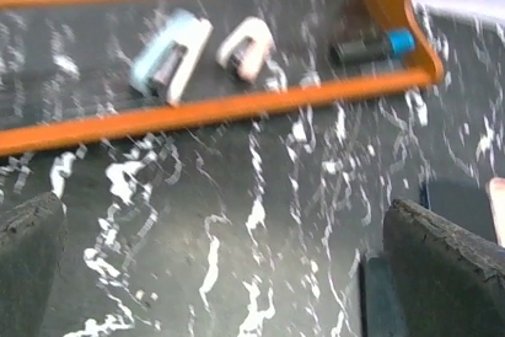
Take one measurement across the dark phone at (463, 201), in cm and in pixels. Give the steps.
Physical size ~ 7.7 cm
Edges: (426, 182), (493, 217)
Apparent size = sqrt((493 - 426)**2 + (217 - 182)**2) = 76 px
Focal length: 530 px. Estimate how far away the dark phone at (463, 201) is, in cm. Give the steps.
Depth = focal length * physical size / apparent size = 530 * 7.7 / 76 = 53.7 cm
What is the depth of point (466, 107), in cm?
62.6
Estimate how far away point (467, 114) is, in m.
0.619
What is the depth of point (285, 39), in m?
0.602
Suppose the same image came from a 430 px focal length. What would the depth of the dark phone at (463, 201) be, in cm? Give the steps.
Depth = focal length * physical size / apparent size = 430 * 7.7 / 76 = 43.6 cm
